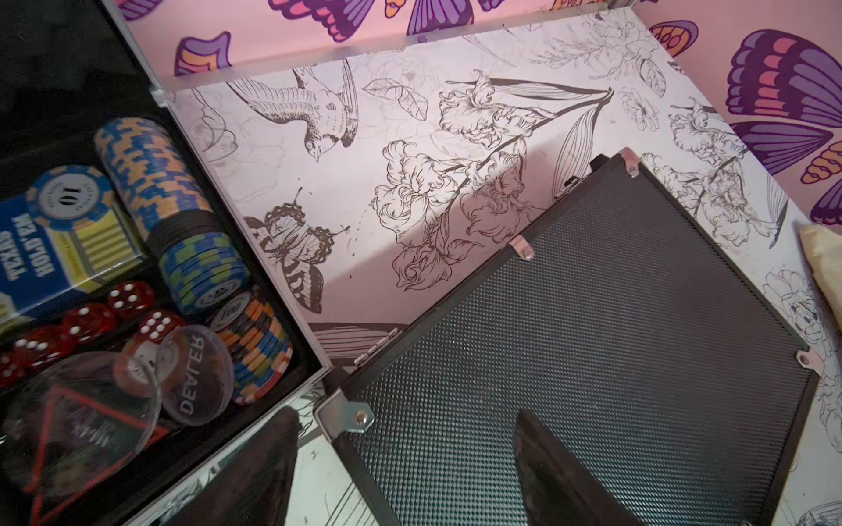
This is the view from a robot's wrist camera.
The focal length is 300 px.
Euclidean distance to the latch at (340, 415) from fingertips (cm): 5.6
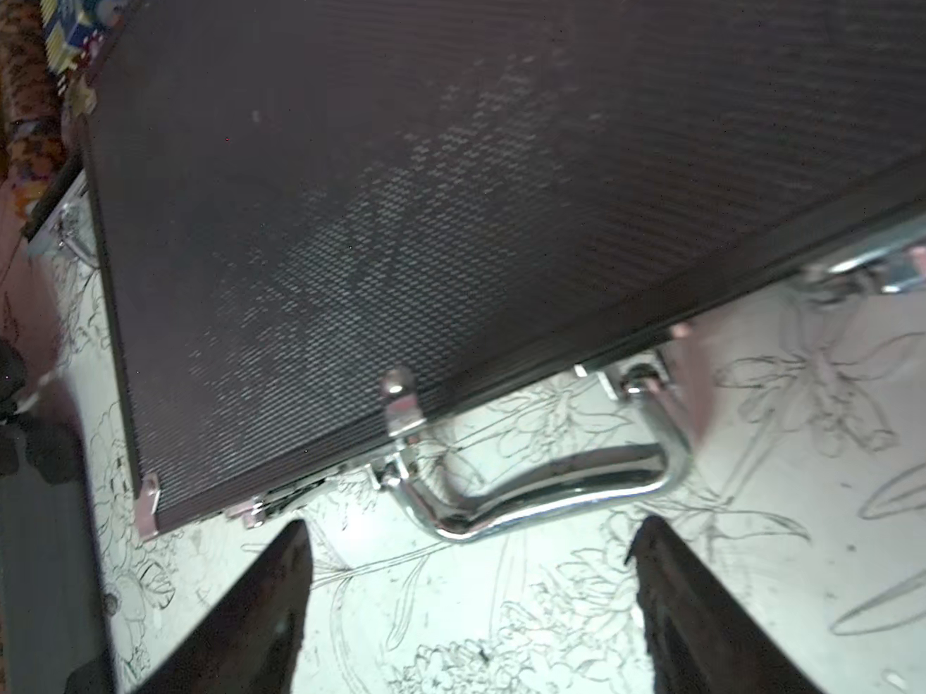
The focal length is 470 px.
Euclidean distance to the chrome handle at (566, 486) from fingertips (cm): 7.4
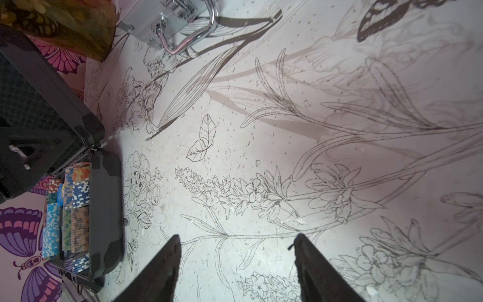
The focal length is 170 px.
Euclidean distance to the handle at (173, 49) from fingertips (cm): 27.0
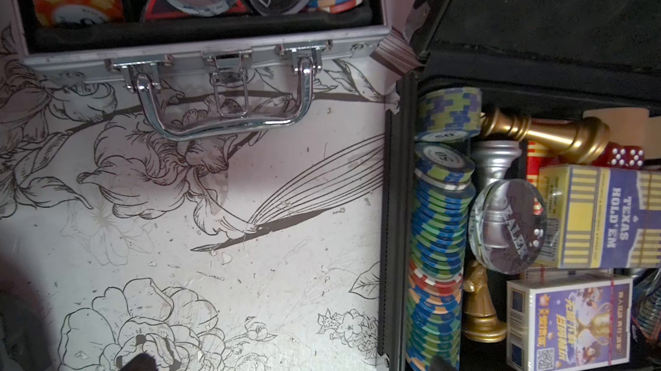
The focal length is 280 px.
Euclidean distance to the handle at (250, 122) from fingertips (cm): 13.9
